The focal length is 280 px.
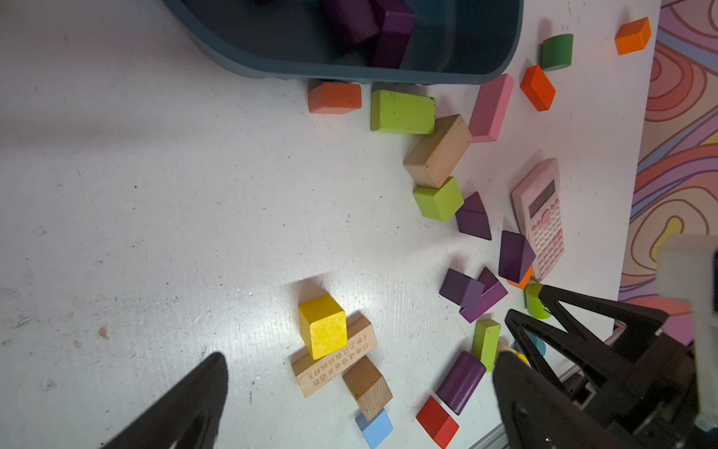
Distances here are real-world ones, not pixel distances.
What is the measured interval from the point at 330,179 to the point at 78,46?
0.156 metres

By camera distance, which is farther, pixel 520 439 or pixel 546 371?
pixel 546 371

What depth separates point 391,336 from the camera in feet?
0.932

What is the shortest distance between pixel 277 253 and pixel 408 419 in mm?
245

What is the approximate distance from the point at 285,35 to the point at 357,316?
21.9 centimetres

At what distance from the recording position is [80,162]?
0.484 feet

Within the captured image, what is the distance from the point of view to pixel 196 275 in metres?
0.186

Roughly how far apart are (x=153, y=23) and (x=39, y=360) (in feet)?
0.611

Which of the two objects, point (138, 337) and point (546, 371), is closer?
point (138, 337)

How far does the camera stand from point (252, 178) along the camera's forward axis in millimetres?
191

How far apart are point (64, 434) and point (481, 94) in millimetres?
403

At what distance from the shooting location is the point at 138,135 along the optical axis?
15.7 centimetres

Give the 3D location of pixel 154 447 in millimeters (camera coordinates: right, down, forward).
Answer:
(-47, 48, 65)

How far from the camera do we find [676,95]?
1.662 ft

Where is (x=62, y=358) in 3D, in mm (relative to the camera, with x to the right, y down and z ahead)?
(-170, 71, 160)

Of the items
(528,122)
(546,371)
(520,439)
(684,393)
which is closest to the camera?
(520,439)

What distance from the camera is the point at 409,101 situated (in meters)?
0.226

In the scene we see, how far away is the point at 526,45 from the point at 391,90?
0.653 ft

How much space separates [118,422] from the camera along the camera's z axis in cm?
18.0

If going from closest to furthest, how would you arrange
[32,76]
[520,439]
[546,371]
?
[520,439] → [32,76] → [546,371]

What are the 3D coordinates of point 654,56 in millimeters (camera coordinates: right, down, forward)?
(574, -306, 519)

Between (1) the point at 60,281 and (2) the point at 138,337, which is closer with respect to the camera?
(1) the point at 60,281

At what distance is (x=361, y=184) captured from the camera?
9.24 inches
